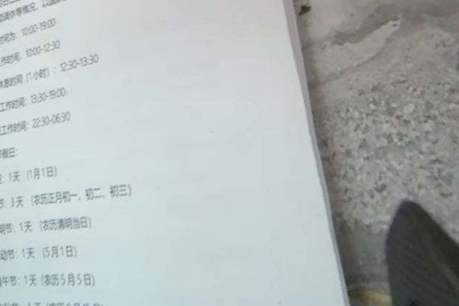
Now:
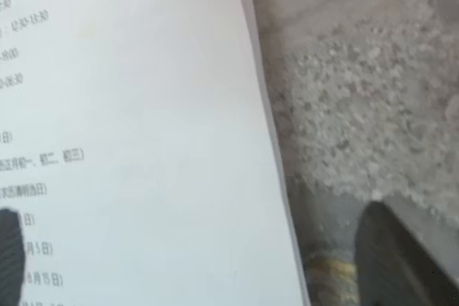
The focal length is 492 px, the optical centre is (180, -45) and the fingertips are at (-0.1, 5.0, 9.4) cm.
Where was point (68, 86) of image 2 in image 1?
[117, 126]
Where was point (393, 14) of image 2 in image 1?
[426, 76]
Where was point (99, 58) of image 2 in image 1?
[150, 101]
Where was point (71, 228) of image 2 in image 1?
[115, 260]
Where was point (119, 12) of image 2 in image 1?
[171, 59]
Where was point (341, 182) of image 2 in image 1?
[378, 221]
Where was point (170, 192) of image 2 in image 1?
[217, 226]
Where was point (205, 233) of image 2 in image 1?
[251, 265]
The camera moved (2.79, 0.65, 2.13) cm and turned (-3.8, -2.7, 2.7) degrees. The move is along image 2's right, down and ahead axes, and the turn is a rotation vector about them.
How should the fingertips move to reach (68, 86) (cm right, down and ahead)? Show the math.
Match in image 1: (117, 126)
Lens distortion: small
With the camera's turn undone = (117, 126) rotated by (3.8, 2.7, -2.7) degrees = (149, 92)
Disparity in x = 149 - 68 = 81 px
Pixels from centre = 149 - 180 = -31 px
Depth = (focal length * move right - pixels from centre * move ahead) / disparity = (492 * 2.79 - (-31) * 2.13) / 81 = (1372.68 - (-66.03)) / 81 = 1438.71 / 81 = 17.8 cm
Right of the camera ≈ -4.0 cm
Down from the camera ≈ 4.4 cm
Offset = (right, down, depth) - fingertips = (-4.0, 4.4, 17.8) - (-0.1, 5.0, 9.4) = (-3.9, -0.6, 8.4) cm
Between the fingers? no
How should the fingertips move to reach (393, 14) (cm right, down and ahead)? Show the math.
Match in image 1: (426, 76)
Lens distortion: small
With the camera's turn undone = (426, 76) rotated by (3.8, 2.7, -2.7) degrees = (457, 32)
Disparity in x = 457 - 393 = 64 px
Pixels from centre = 457 - 180 = 277 px
Depth = (focal length * move right - pixels from centre * move ahead) / disparity = (492 * 2.79 - 277 * 2.13) / 64 = (1372.68 - 590.01) / 64 = 782.67 / 64 = 12.2 cm
Right of the camera = (x - centre x) * depth / focal length = (393 - 180) * 12.2 / 492 = 5.3 cm
Down from the camera = (y - centre y) * depth / focal length = (14 - (-45)) * 12.2 / 492 = 1.5 cm
Offset = (right, down, depth) - fingertips = (5.3, 1.5, 12.2) - (-0.1, 5.0, 9.4) = (5.4, -3.5, 2.8) cm
Between the fingers? no
